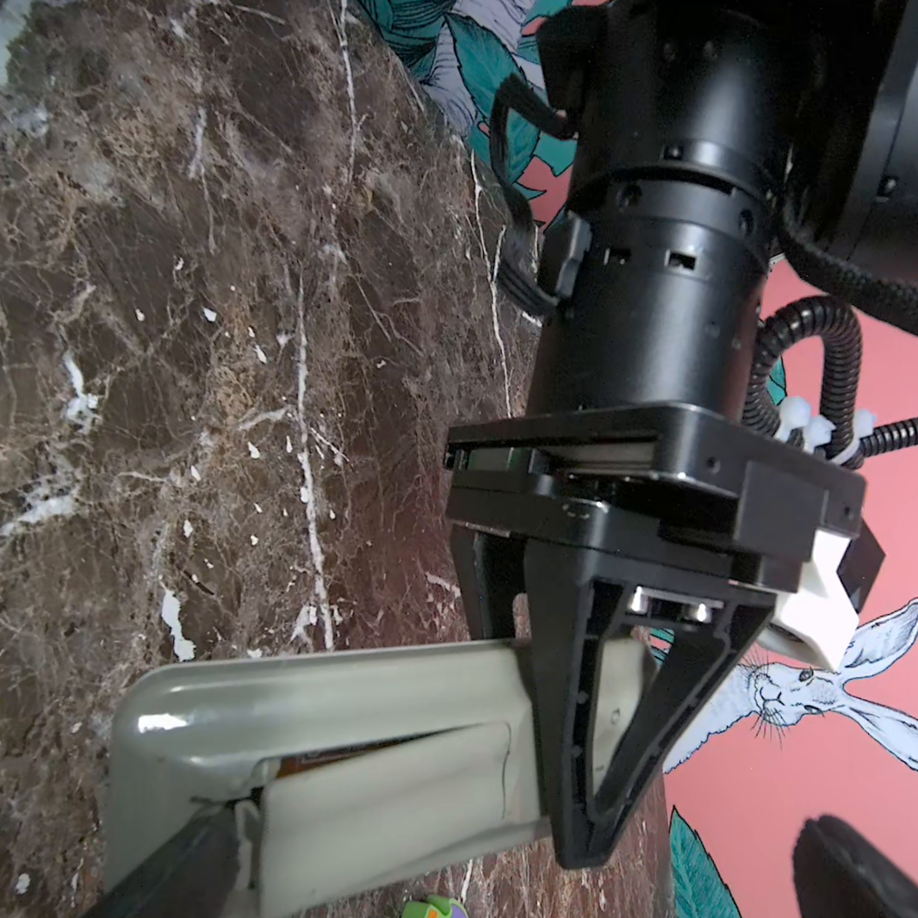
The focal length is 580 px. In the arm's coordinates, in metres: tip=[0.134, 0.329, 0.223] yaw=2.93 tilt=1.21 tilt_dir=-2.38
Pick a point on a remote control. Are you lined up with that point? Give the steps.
Remote control: pixel (354, 751)
Where the gripper would land if lowered straight down: (349, 839)
Offset right in the picture: about 0.000 m
Offset up in the picture: about 0.014 m
Picture right, in the arm's axes = (cos(yaw), sin(yaw)) = (cos(2.93), sin(2.93)) = (-0.978, 0.210)
Picture up, in the arm's axes = (-sin(yaw), cos(yaw)) = (-0.210, -0.978)
Move = offset right * picture right + offset up * picture up = 0.000 * (-0.978, 0.210) + 0.014 * (-0.210, -0.978) = (-0.003, -0.014) m
New position = tip + move = (0.134, 0.329) + (-0.003, -0.014) = (0.131, 0.315) m
Distance to move = sqrt((-0.003)^2 + (-0.014)^2) = 0.014 m
Lined up (within 0.02 m)? 0.014 < 0.02, so yes
